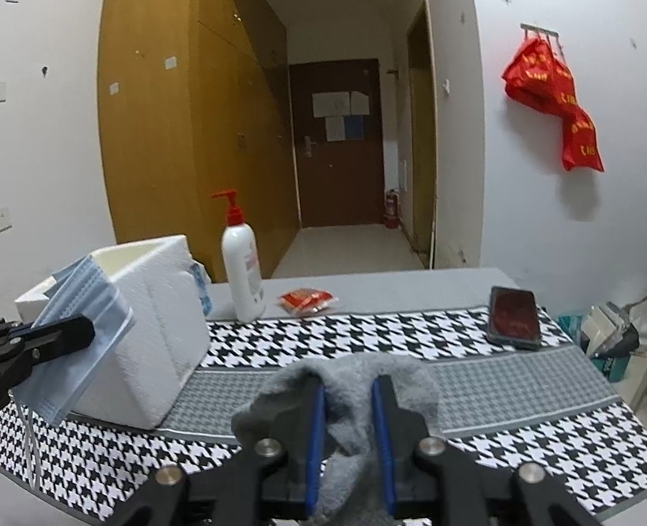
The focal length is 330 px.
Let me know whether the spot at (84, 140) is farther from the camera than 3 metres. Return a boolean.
False

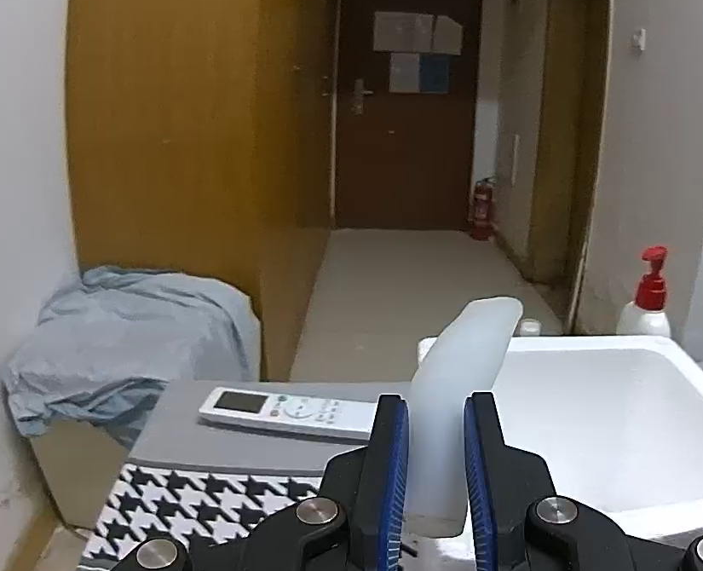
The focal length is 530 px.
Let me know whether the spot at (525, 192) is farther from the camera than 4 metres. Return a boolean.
False

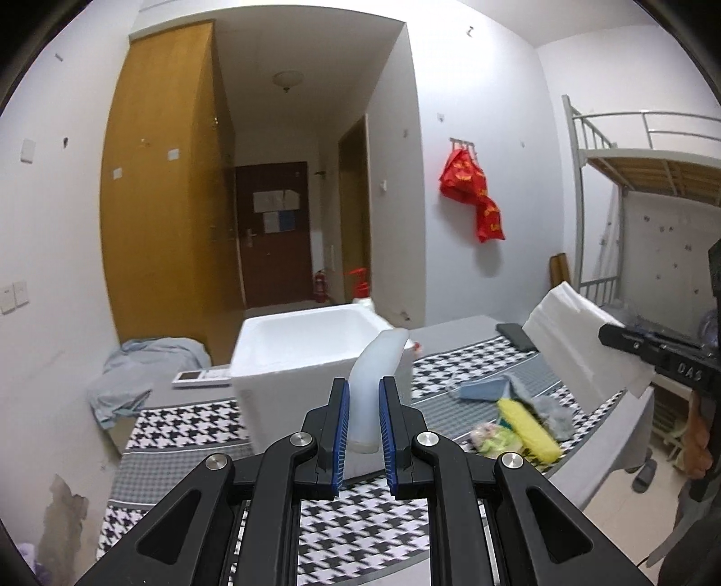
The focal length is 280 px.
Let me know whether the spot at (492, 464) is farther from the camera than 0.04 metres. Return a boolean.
True

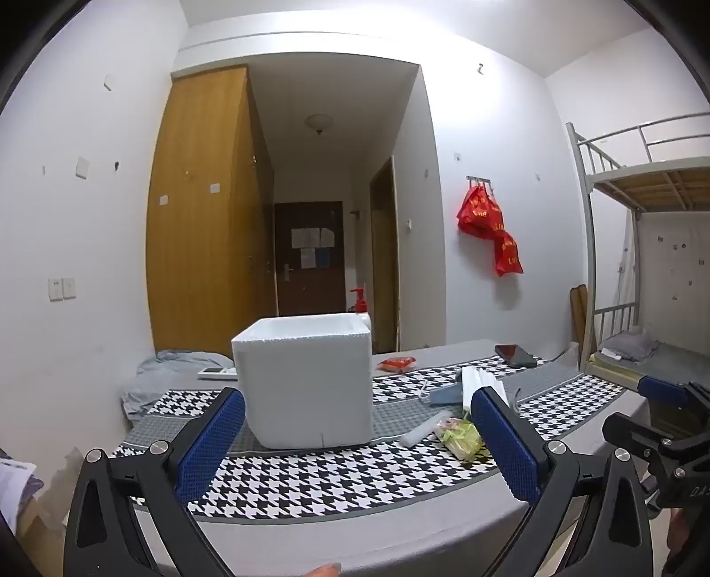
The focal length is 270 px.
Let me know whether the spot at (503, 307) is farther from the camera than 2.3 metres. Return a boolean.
False

